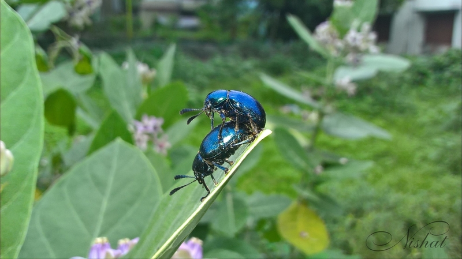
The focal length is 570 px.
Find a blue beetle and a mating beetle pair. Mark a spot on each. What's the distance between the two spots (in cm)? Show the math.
Blue beetle: at (233, 109), depth ~ 8.8 cm
Mating beetle pair: at (224, 132), depth ~ 8.7 cm
Offset in the image plane ~ 0.4 cm
Depth offset = 8.8 - 8.7 = 0.1 cm
Distance = sqrt(offset in the image plane**2 + depth offset**2) = sqrt(0.4**2 + 0.1**2) = 0.4 cm
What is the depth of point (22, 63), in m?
0.098
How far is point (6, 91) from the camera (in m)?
0.098
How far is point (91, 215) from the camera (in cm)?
11.6
